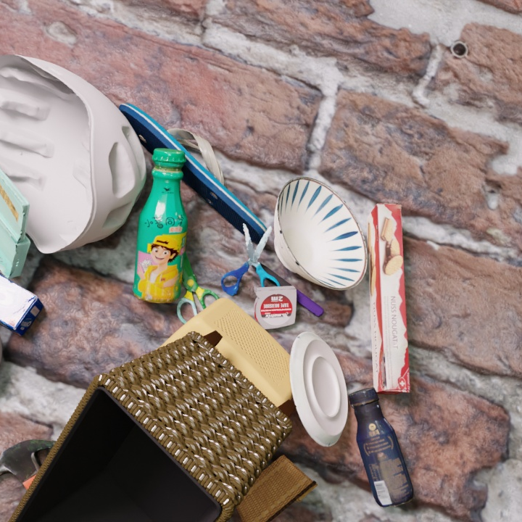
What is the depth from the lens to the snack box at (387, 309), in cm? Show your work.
Edge pixels: (384, 203), (391, 393)
Real size across the line of sight ≈ 27.8 cm
Size in the image = sqrt((391 - 384)^2 + (393 - 203)^2) = 190 px
Focal length ≈ 670 px
Distance = focal length * real size / size in the image = 670 * 27.8 / 190 = 98.0 cm
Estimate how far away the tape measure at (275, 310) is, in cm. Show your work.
Edge pixels: (274, 286), (274, 329)
Real size across the line of sight ≈ 6.3 cm
Size in the image = 329 - 286 = 43 px
Distance = focal length * real size / size in the image = 670 * 6.3 / 43 = 98.2 cm
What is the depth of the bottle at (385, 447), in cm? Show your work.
Edge pixels: (362, 389), (398, 505)
Real size across the line of sight ≈ 17.1 cm
Size in the image = sqrt((398 - 362)^2 + (505 - 389)^2) = 121 px
Distance = focal length * real size / size in the image = 670 * 17.1 / 121 = 94.7 cm
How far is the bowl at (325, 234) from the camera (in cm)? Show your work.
Edge pixels: (321, 182), (321, 286)
Real size across the line of sight ≈ 15.1 cm
Size in the image = 286 - 182 = 104 px
Distance = focal length * real size / size in the image = 670 * 15.1 / 104 = 97.3 cm
